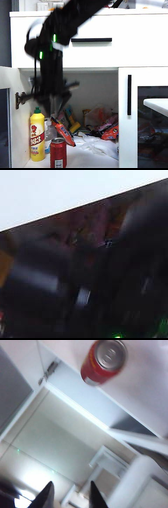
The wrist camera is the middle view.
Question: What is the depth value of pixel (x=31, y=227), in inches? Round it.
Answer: 41

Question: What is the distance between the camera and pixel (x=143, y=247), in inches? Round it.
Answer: 9

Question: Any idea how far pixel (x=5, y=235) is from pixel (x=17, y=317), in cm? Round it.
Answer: 80

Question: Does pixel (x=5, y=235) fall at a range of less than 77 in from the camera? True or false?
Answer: true

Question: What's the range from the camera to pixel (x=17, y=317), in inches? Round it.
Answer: 11

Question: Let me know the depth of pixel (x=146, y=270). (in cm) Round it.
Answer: 23

